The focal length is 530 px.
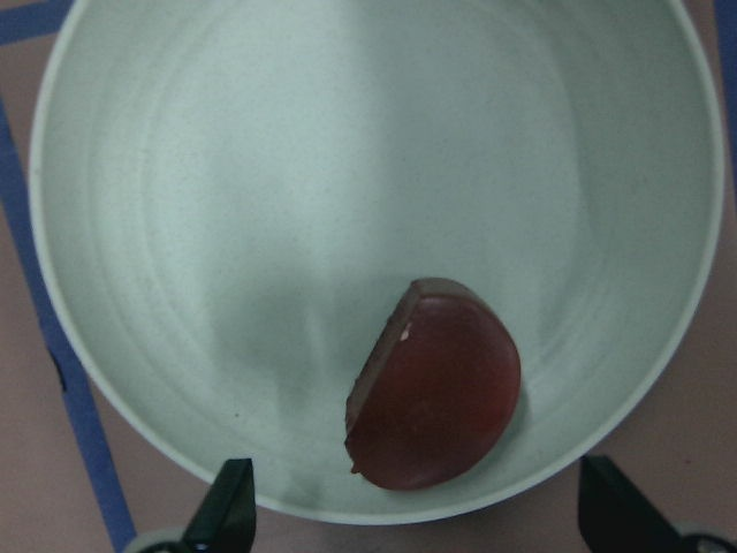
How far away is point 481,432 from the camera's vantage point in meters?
0.154

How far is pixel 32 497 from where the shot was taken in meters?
0.191

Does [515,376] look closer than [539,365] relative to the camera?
Yes

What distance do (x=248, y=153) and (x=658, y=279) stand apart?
137 mm

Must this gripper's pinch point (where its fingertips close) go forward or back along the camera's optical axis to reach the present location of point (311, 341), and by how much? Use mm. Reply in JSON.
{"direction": "forward", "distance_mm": 22}

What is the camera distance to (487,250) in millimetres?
180

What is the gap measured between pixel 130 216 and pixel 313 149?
0.062 meters

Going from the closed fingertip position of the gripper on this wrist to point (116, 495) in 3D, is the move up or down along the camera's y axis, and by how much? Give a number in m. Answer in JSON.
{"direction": "down", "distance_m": 0.021}

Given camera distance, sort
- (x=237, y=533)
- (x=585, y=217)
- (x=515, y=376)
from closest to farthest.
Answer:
(x=237, y=533)
(x=515, y=376)
(x=585, y=217)

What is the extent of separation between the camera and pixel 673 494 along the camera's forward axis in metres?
0.199

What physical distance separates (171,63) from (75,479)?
14.8cm

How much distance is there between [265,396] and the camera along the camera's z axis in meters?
0.182

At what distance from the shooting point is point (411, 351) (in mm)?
149

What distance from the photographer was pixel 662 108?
0.162 meters

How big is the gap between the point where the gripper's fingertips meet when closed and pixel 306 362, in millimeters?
50

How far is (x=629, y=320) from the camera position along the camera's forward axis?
0.567 ft

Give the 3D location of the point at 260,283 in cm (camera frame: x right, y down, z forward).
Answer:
(-3.8, 0.3, 17.9)

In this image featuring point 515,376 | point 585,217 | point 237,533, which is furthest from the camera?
point 585,217

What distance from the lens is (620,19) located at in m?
0.158

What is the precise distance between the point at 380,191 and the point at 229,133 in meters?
0.052

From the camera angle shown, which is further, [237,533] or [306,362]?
[306,362]

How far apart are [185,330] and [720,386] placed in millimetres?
190

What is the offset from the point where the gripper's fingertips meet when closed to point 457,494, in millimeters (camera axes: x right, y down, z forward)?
(15, 12, 10)

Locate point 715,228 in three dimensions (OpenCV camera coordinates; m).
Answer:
(0.102, -0.014, 0.158)

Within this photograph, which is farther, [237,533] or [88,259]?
[88,259]

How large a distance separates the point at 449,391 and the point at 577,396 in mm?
54

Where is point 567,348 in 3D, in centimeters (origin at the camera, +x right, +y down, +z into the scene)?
(6.6, 2.5, 18.1)
